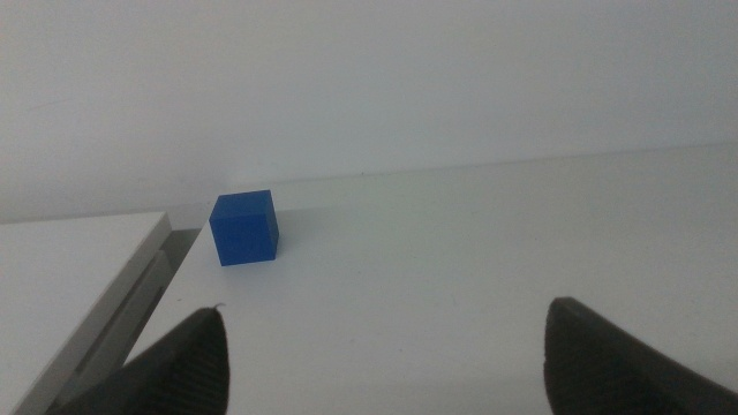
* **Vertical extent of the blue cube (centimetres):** 5.1
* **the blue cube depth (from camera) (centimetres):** 46.8
